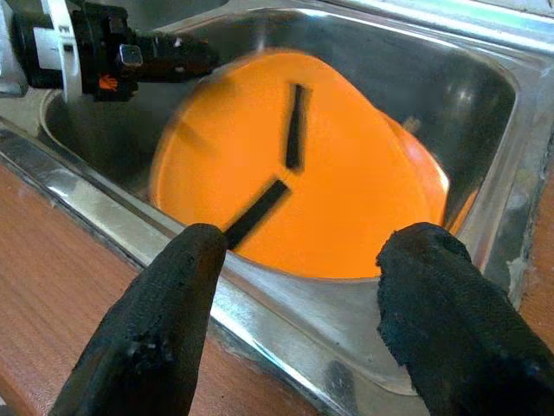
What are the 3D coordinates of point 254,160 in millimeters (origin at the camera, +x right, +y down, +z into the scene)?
(-21, -39, 304)

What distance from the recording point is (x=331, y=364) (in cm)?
13.0

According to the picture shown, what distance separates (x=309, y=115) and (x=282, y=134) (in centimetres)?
4.1

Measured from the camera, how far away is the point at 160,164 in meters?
0.267

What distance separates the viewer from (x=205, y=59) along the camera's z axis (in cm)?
27.4

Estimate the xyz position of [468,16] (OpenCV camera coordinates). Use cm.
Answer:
(23.0, -22.8, 41.6)

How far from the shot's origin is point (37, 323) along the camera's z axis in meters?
0.149

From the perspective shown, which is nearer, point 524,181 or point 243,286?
point 243,286

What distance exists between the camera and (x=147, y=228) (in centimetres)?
18.3

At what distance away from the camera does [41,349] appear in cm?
14.1

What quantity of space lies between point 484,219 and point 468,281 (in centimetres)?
14.5

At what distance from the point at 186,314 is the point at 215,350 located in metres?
0.078

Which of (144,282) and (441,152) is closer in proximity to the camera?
(144,282)

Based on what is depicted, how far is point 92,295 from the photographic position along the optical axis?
15.8cm

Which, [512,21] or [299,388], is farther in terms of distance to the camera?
[512,21]

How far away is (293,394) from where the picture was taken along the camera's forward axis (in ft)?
0.412

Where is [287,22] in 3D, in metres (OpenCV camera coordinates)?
(0.014, -0.251, 0.471)

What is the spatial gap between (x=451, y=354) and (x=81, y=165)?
0.759 ft

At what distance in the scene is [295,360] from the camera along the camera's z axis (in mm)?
131

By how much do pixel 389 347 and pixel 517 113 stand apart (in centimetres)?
28.8

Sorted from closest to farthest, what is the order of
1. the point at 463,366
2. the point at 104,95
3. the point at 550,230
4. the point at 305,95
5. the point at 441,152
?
1. the point at 463,366
2. the point at 550,230
3. the point at 104,95
4. the point at 305,95
5. the point at 441,152

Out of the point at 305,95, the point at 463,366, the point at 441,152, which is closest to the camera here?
the point at 463,366

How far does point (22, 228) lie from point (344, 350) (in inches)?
6.99
